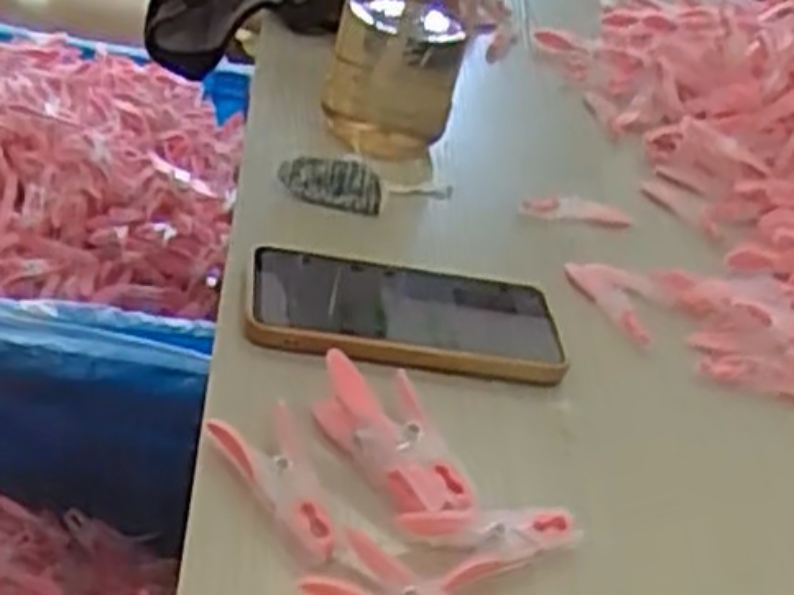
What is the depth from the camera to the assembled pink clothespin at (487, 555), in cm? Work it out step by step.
Opposite edges: (404, 532), (575, 520)
True size parallel to the image plane ≈ 6.7 cm
Size in pixels = sqrt((575 - 404)^2 + (532 - 520)^2) = 171 px
Focal length ≈ 1130 px
Depth = focal length * true size / size in pixels = 1130 * 6.7 / 171 = 44.3 cm
